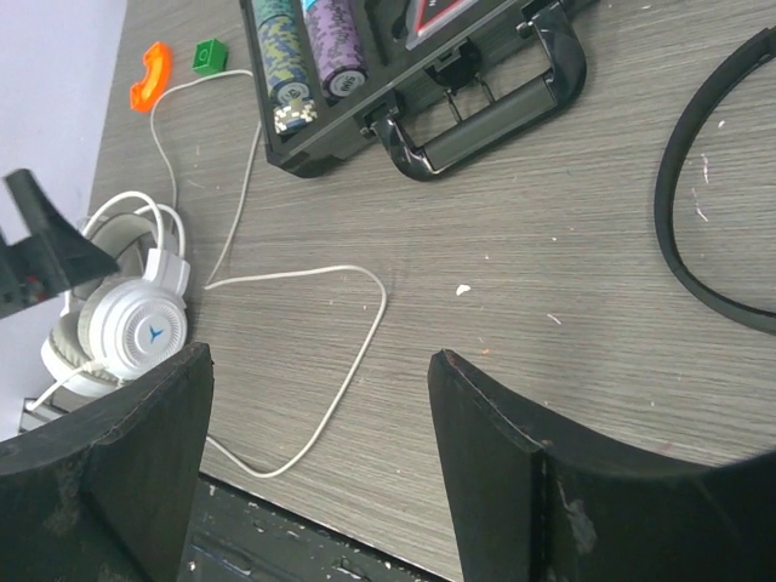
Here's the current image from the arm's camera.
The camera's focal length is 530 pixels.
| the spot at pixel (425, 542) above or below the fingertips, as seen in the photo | Below |
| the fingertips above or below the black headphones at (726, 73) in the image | Below |
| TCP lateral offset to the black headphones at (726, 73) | Right by 21 centimeters |
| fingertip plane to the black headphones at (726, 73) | 19 centimeters |
